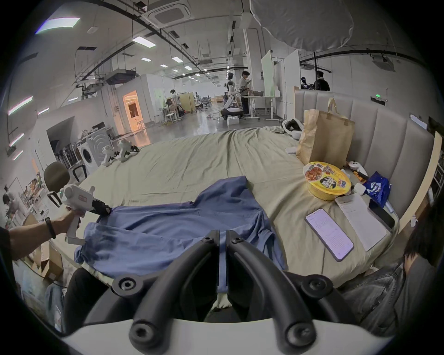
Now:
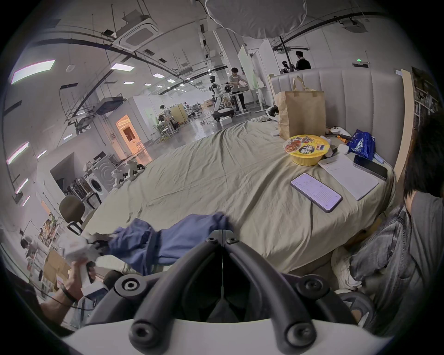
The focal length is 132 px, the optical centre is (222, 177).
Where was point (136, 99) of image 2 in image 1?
[148, 77]
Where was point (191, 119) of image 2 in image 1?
[198, 110]
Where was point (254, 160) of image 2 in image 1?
[265, 177]
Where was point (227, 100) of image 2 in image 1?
[239, 100]
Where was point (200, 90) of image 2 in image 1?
[214, 84]
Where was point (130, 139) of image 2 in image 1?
[133, 115]
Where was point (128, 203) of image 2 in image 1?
[111, 188]
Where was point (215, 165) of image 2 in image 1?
[218, 171]
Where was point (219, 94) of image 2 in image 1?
[233, 92]
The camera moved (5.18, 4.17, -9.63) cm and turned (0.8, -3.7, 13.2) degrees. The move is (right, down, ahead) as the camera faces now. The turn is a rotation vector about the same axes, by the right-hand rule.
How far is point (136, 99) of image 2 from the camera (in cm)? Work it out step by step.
Same point in image 1: (148, 77)
Lens distortion: too large to triangulate
Depth ≈ 543.4 cm
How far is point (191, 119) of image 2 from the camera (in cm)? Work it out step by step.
Same point in image 1: (198, 110)
Lens distortion: too large to triangulate
Depth ≈ 666.1 cm
